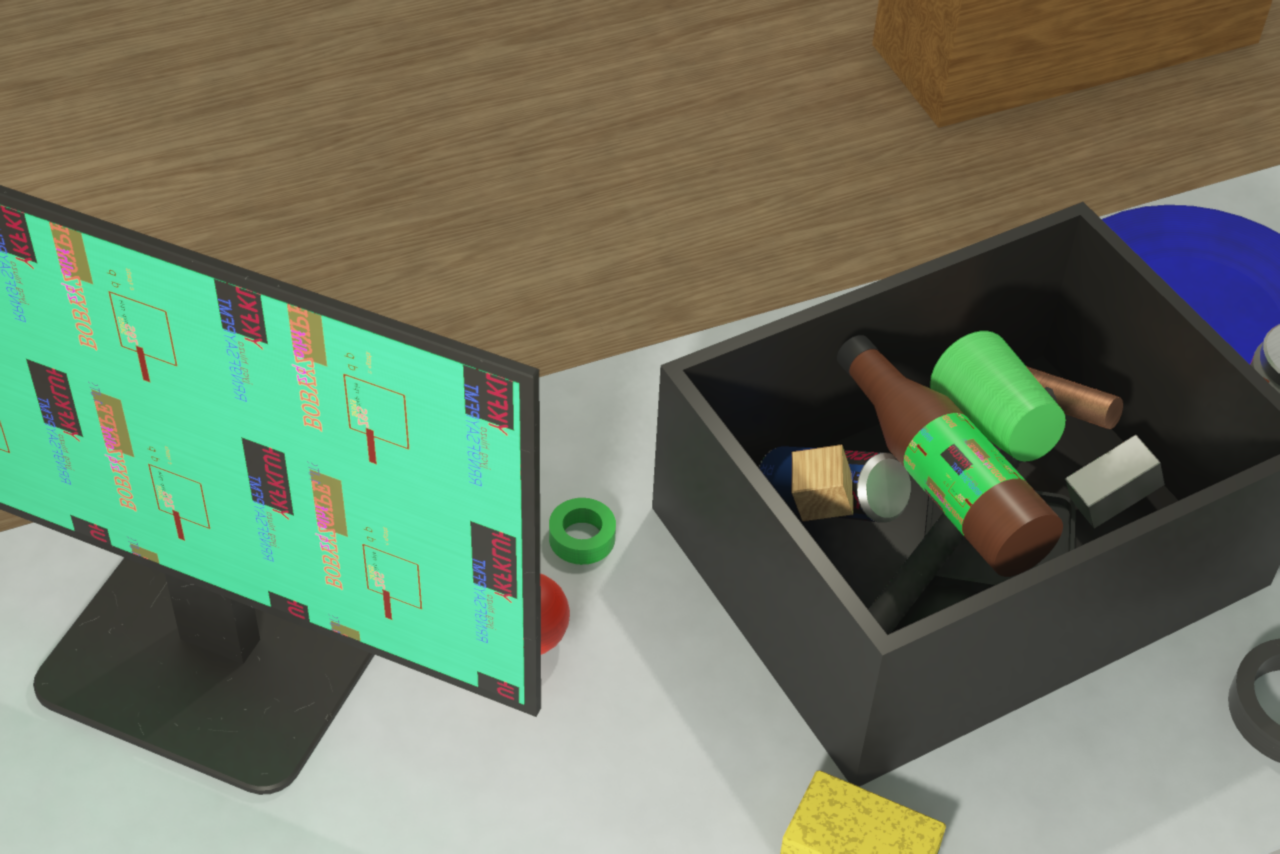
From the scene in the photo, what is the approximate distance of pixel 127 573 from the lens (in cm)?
156.4

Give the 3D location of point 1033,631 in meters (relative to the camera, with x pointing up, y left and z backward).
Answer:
(-0.146, -0.282, -1.437)

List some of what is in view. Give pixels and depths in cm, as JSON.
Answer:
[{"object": "cup", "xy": [999, 395], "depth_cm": 149.3}, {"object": "bottle", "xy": [955, 464], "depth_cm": 146.3}]

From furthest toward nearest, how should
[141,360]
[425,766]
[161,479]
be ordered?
1. [425,766]
2. [161,479]
3. [141,360]

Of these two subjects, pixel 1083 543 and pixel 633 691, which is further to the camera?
pixel 1083 543

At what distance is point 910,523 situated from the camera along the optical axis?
1.633 m

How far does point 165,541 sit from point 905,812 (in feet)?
1.820

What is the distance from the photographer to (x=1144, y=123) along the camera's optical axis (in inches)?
125.57

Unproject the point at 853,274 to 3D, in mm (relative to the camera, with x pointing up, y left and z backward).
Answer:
(223, -312, -2938)

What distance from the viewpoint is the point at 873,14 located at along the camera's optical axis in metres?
3.354

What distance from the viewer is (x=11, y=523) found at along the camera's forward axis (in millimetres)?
2580

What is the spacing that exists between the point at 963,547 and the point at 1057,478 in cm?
11.7

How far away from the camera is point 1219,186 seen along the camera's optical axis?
6.318ft

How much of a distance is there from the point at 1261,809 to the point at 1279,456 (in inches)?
10.18

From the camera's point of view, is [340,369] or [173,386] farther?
[173,386]

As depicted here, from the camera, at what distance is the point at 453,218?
2.989 meters

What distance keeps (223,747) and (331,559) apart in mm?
216

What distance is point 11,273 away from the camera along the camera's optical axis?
1.254m
